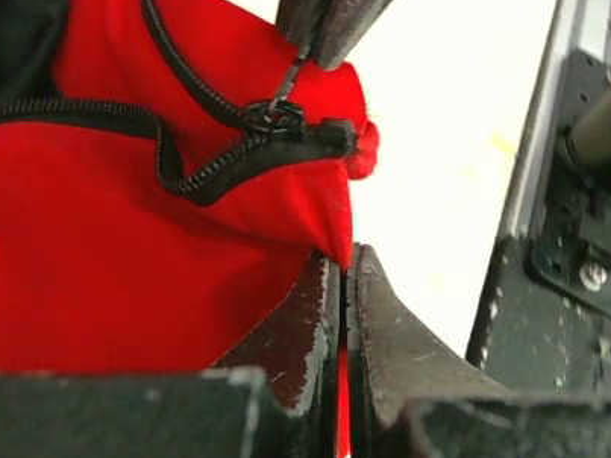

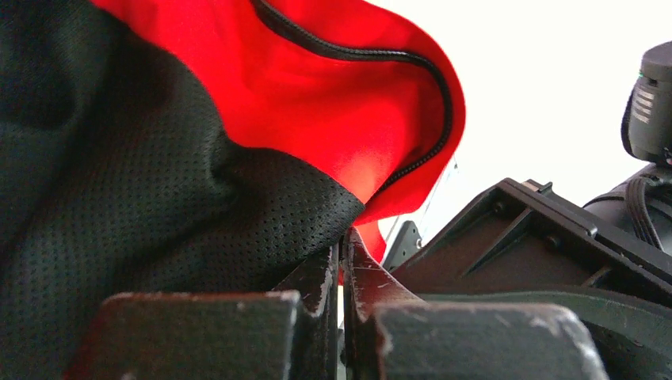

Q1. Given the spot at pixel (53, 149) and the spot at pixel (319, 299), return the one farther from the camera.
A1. the spot at pixel (53, 149)

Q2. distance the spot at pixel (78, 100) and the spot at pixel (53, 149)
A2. 2.4 cm

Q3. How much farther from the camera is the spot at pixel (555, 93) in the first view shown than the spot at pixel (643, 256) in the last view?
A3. 27.5 cm

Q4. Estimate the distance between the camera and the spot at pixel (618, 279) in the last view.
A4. 13.8 cm

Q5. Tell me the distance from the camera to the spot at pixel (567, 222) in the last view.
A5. 15.4 cm

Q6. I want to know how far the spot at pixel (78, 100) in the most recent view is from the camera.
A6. 15.5 cm

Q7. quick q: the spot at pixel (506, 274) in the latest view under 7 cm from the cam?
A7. no

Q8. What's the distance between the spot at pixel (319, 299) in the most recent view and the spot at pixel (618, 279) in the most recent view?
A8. 13.5 cm

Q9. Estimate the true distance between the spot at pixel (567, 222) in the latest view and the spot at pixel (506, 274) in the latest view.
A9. 3.6 cm

